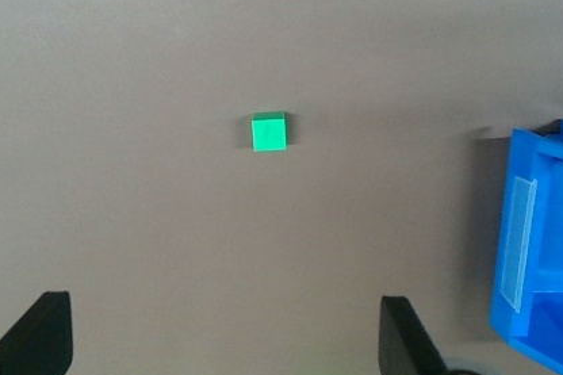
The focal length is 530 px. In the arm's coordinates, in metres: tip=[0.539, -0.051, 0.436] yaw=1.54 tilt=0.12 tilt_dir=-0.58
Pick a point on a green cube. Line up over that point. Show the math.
Green cube: at (267, 125)
Where the gripper would land: (274, 116)
Error right in the image ≈ -0.008 m
Error up in the image ≈ -0.008 m
Image right, in the arm's axes = (cos(yaw), sin(yaw)) = (cos(1.54), sin(1.54)) = (0.031, 1.000)
Image up, in the arm's axes = (-sin(yaw), cos(yaw)) = (-1.000, 0.031)
Move = error right * image right + error up * image up = -0.008 * (0.031, 1.000) + (-0.008) * (-1.000, 0.031) = (0.008, -0.008) m
New position = tip + move = (0.539, -0.051) + (0.008, -0.008) = (0.547, -0.059) m
Length of the move = sqrt(0.008^2 + (-0.008)^2) = 0.011 m
Lined up already (within 0.02 m)? 0.011 < 0.02, so yes
